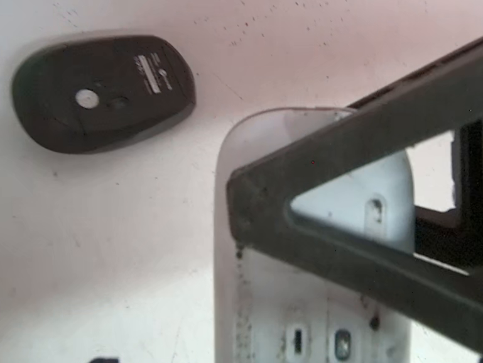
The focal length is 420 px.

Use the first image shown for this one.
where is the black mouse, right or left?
left
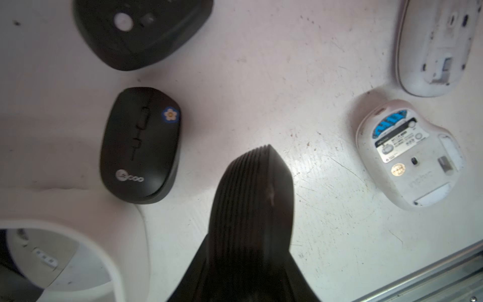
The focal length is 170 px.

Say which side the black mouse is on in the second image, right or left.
left
